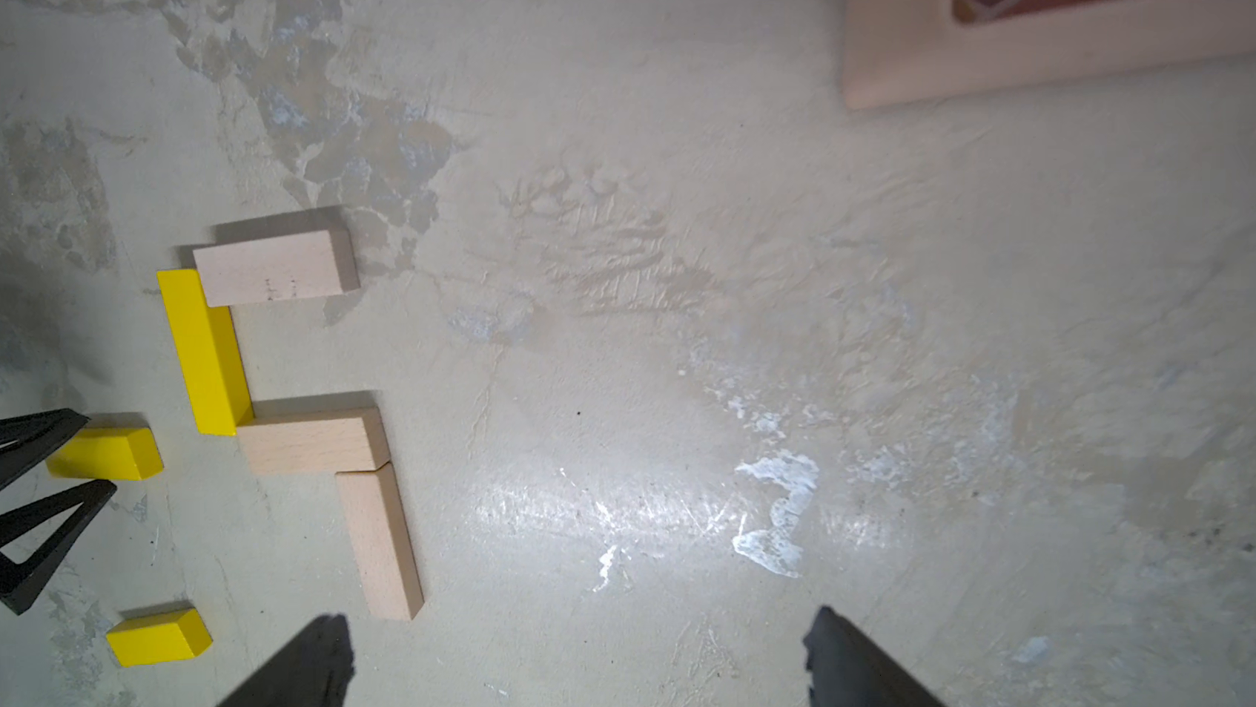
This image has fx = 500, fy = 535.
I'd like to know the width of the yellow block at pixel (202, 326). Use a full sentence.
For the yellow block at pixel (202, 326), the width is 0.032 m.
